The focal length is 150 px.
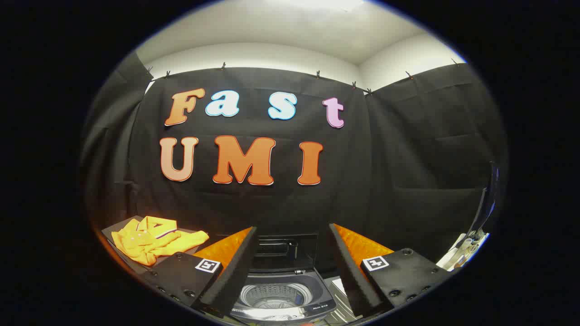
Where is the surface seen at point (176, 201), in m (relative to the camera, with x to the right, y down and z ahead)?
(-0.819, 0.291, 0.735)

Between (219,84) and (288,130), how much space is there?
70.1 cm

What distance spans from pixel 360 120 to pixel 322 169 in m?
0.669

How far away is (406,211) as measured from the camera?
802 mm

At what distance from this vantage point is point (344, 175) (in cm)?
111.1

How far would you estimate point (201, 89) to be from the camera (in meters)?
0.783

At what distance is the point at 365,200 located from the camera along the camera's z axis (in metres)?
1.173

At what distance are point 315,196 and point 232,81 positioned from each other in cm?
118.9

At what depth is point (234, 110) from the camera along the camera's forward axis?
2.851 feet

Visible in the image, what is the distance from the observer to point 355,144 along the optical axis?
1.160 meters

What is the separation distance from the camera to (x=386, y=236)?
35.27 inches

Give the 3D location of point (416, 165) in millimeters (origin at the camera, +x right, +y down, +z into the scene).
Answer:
(900, 5, 790)

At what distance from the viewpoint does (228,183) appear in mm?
860

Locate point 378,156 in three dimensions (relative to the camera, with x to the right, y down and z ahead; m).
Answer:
(0.746, -0.082, 1.136)

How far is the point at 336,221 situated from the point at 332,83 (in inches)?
55.55

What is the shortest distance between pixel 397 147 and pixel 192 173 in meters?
1.533

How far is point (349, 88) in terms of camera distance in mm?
1191

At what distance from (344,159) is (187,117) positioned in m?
1.249
